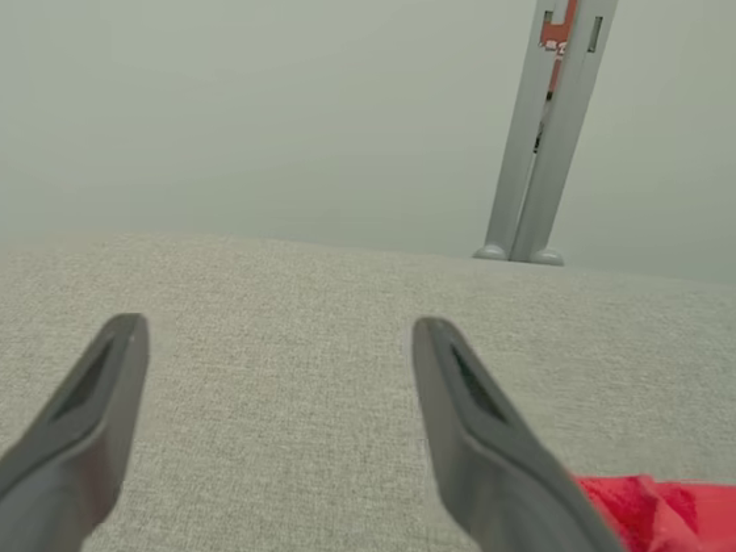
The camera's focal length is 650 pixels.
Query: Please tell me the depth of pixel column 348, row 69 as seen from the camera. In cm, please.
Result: roughly 70.9 centimetres
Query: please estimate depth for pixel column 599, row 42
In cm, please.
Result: roughly 70.9 centimetres
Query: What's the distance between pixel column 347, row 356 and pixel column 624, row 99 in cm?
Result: roughly 54.1 centimetres
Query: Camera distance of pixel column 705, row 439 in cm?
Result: roughly 30.9 centimetres
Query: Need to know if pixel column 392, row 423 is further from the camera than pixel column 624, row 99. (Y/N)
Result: N
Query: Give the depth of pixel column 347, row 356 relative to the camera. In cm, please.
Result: roughly 33.5 centimetres
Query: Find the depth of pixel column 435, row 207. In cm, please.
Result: roughly 78.8 centimetres
